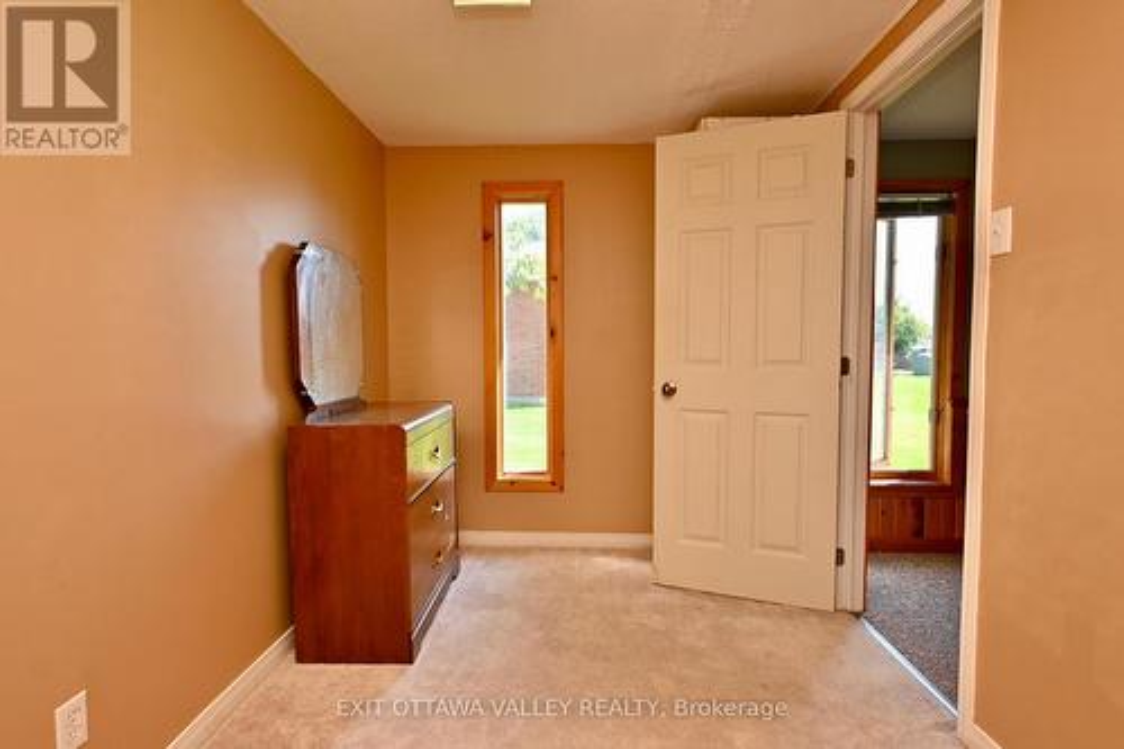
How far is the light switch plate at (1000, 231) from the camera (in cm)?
153.3
